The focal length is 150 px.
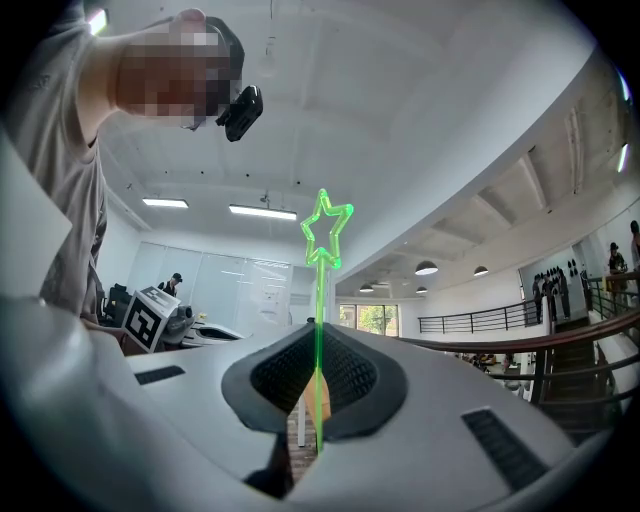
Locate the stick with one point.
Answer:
(326,228)

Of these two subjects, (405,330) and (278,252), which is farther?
(405,330)

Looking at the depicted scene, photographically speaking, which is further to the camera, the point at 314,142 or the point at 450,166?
the point at 314,142

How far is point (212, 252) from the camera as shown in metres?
3.055

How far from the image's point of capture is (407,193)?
4.931ft

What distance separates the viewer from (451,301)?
16.774 feet

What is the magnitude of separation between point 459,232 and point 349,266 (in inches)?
157.65

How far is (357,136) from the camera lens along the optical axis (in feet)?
6.356

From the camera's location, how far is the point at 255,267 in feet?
10.470

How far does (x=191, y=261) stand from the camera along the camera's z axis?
9.350 ft

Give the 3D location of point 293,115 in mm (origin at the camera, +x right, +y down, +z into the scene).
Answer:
(-385, -1954, 1689)

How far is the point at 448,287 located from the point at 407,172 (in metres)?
6.500

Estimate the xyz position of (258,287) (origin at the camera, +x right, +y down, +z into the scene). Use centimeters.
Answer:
(-132.8, 74.5, 304.9)

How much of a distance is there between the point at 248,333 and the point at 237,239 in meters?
2.124

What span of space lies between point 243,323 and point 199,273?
149.7cm

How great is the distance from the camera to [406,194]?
1.517 metres

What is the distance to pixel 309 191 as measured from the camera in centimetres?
298.4

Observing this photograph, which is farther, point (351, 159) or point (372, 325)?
point (372, 325)
